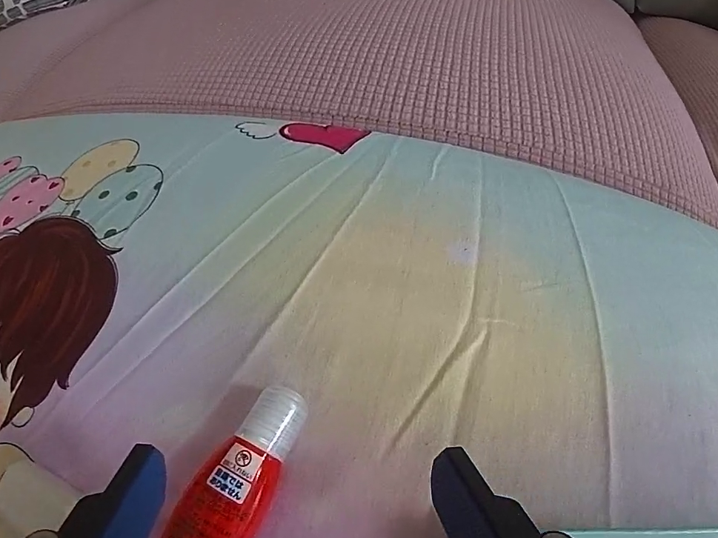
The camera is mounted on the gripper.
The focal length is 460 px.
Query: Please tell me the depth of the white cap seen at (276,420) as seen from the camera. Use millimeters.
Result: Around 151 mm.
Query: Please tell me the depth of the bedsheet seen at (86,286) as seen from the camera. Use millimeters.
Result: Around 212 mm.
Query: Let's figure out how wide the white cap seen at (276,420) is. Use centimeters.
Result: Around 1.8 cm.
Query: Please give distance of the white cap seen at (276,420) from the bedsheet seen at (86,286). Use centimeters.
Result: Around 12.8 cm.
